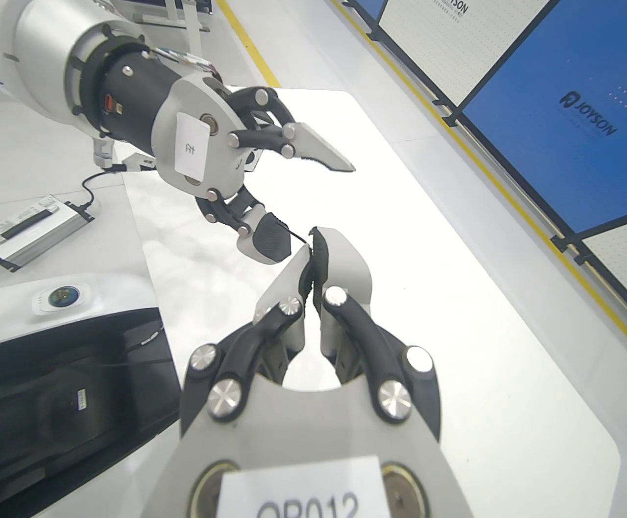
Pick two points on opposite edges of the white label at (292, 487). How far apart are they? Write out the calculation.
Physical size ≈ 3.3 cm
Endpoints: (221, 487), (383, 487)
Size in pixels = 383 - 221 = 162 px
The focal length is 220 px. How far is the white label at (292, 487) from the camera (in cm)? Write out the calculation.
Distance = focal length × physical size / size in pixels = 220 × 3.3 / 162 = 4.5 cm
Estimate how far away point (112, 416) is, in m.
0.449
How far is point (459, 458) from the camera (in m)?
0.305
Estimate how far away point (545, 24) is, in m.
1.326
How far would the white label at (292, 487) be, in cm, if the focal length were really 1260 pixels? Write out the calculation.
Distance = focal length × physical size / size in pixels = 1260 × 3.3 / 162 = 25.7 cm
